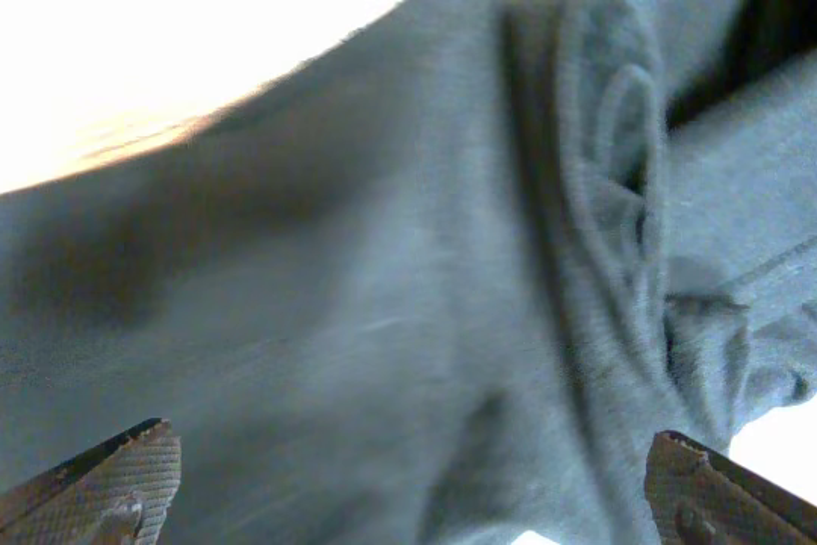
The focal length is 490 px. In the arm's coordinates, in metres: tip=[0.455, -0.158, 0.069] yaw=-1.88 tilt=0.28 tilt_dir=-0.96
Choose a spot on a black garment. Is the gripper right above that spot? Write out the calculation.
Black garment: pixel (439, 282)
Going straight down, the gripper lands at: (375, 321)
Offset right in the image ≈ 0.021 m
Offset up in the image ≈ 0.013 m
Image right, in the arm's axes = (cos(yaw), sin(yaw)) = (cos(-1.88), sin(-1.88)) = (-0.304, -0.953)
Image up, in the arm's axes = (-sin(yaw), cos(yaw)) = (0.953, -0.304)
Move = offset right × image right + offset up × image up = 0.021 × (-0.304, -0.953) + 0.013 × (0.953, -0.304) = (0.006, -0.024) m
New position = tip + move = (0.455, -0.158) + (0.006, -0.024) = (0.461, -0.182) m
Length of the move = √(0.006² + (-0.024)²) = 0.025 m
Lined up (within 0.02 m)? 0.025 ≥ 0.02, so no
